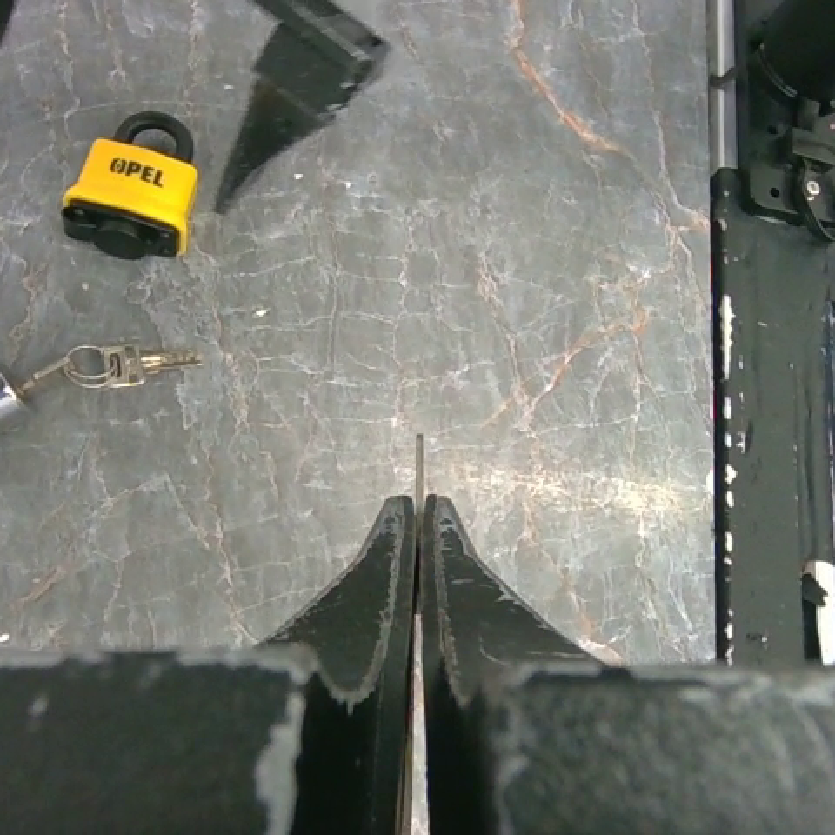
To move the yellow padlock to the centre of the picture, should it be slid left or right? right
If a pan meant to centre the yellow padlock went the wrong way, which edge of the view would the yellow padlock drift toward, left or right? left
